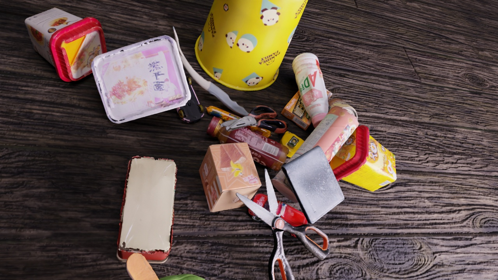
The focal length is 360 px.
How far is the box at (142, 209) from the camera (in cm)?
60.2
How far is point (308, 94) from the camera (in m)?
0.836
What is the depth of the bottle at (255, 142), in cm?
75.6
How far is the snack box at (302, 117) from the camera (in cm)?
90.6
